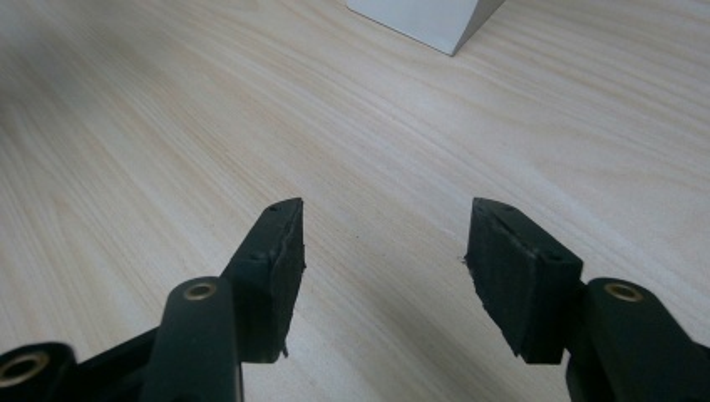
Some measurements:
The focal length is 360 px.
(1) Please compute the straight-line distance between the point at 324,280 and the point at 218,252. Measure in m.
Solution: 0.056m.
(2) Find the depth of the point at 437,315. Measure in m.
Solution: 0.147m.
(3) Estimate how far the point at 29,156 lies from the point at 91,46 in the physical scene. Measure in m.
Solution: 0.093m.
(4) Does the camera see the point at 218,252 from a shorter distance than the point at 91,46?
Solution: Yes.
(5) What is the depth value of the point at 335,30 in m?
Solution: 0.222m.
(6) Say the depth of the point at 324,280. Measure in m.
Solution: 0.161m.
